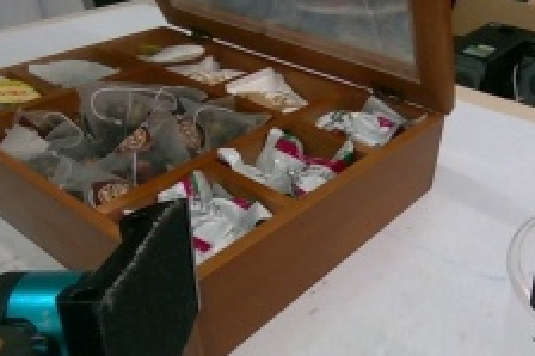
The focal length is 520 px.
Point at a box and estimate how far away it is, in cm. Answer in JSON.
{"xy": [292, 29], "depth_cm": 33.9}
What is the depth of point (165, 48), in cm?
38.0
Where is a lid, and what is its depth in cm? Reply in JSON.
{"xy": [357, 27], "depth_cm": 30.0}
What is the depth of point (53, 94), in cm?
31.3
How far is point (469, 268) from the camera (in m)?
0.28
